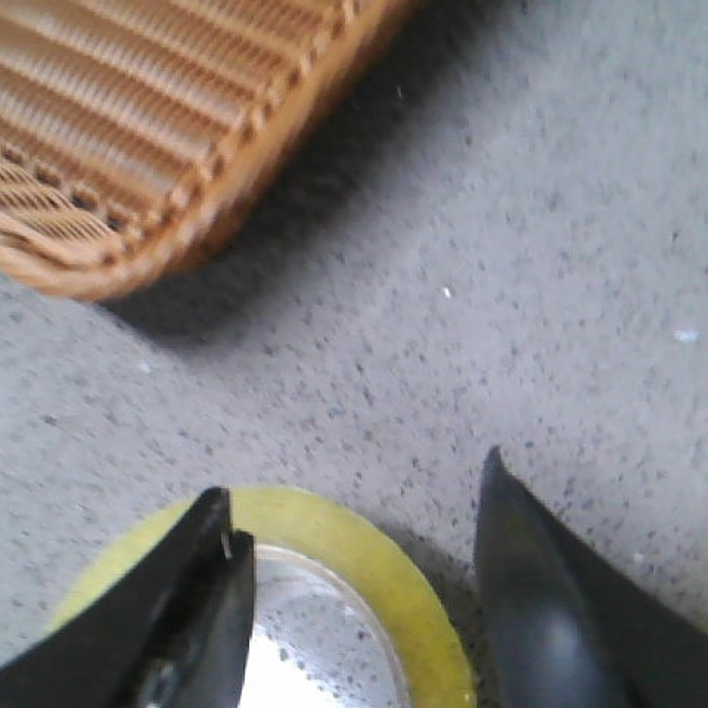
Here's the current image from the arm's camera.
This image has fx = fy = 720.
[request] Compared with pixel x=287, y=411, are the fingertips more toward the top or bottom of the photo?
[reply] Bottom.
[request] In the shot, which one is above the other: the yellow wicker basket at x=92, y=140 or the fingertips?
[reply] The yellow wicker basket at x=92, y=140.
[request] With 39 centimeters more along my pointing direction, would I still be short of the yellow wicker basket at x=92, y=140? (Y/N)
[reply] N.
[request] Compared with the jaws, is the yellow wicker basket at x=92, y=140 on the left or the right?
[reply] left
